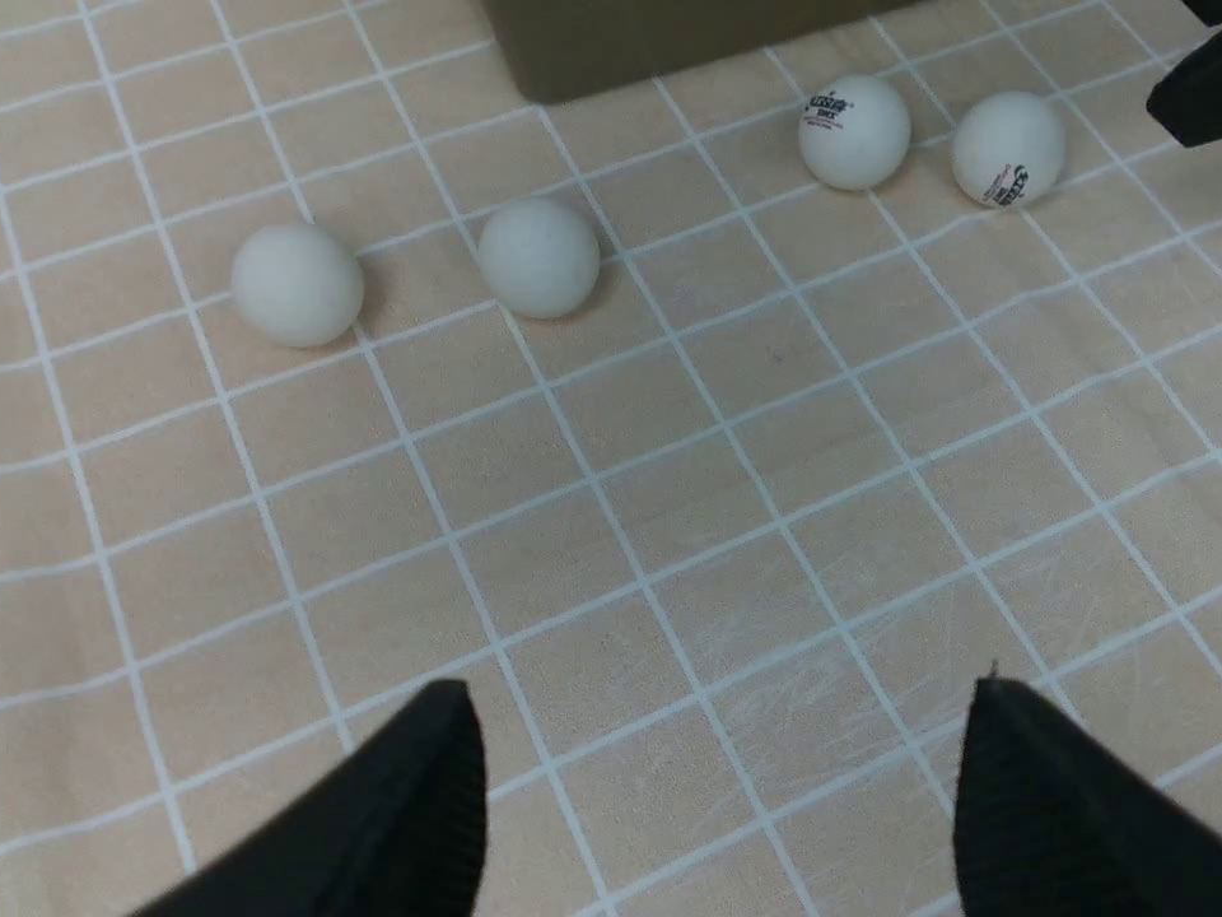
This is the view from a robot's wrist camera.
The width across one of the balls works out to 40 mm.
The balls are at a depth of 364 mm.
